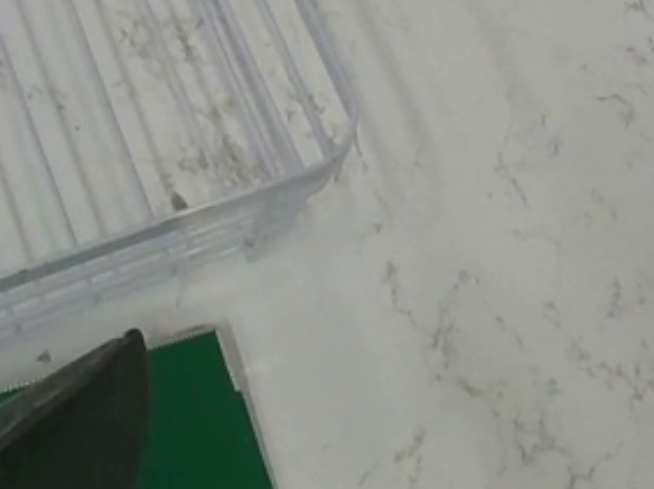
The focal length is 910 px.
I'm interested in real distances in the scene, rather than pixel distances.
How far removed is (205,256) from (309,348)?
0.190ft

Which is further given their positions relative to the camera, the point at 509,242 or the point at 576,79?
the point at 576,79

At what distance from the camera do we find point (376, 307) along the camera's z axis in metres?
0.377

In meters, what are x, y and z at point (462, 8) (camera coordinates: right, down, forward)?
(0.065, -0.114, 0.430)

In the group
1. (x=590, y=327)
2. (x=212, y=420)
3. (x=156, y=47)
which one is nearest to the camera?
(x=212, y=420)

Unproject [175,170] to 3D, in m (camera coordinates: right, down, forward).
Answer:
(-0.064, -0.032, 0.393)

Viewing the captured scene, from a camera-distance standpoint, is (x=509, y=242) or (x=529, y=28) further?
(x=529, y=28)

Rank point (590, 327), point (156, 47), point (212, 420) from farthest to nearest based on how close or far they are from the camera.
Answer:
point (156, 47) > point (590, 327) > point (212, 420)

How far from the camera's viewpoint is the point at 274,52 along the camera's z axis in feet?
1.365

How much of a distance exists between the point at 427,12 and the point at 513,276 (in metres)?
0.136

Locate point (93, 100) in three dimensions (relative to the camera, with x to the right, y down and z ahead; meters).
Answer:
(-0.100, -0.062, 0.402)

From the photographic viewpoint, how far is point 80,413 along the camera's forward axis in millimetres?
123

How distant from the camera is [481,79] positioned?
417 mm

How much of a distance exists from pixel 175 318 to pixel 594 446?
17.7 centimetres

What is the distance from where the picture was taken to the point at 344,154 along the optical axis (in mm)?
394

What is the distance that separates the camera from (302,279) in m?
0.379

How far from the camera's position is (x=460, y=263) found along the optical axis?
386 millimetres

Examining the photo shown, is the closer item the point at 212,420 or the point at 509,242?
the point at 212,420

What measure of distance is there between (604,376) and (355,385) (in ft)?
0.342

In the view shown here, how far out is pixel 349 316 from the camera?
1.230 ft

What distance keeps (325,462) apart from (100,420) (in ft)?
0.770

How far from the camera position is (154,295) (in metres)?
0.374
